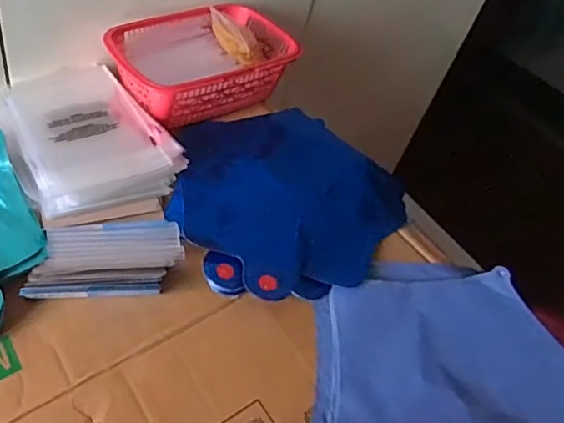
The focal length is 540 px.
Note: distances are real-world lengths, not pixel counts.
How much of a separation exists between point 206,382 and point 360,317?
147mm

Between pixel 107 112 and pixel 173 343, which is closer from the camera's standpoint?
pixel 173 343

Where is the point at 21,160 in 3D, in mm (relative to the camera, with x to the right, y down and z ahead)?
(-261, -49, 504)

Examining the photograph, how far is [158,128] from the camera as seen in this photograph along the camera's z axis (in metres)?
0.565

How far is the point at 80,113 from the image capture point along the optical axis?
1.855 ft

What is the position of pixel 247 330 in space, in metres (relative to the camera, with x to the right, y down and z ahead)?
(-0.034, 0.098, 0.479)

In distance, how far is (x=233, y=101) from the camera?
2.083 feet

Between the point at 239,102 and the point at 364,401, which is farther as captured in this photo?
the point at 239,102

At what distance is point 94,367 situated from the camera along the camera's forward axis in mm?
423

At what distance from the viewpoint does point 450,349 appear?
1.707 ft

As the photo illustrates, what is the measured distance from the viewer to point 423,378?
19.43 inches

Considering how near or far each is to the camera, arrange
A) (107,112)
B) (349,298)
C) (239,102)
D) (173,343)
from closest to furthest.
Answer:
(173,343), (349,298), (107,112), (239,102)

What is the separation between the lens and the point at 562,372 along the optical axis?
1.757 ft

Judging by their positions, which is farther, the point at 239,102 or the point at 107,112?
the point at 239,102

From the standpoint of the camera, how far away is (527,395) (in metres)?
0.512

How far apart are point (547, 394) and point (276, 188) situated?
0.907 ft

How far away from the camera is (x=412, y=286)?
0.549 metres

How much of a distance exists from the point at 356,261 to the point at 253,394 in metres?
0.162

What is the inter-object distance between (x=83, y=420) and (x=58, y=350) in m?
0.057

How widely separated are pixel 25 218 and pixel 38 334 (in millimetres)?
117

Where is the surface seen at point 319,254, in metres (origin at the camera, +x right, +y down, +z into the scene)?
(0.028, 0.036, 0.534)

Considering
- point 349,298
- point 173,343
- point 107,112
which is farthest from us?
point 107,112

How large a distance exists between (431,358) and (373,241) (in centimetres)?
11.8
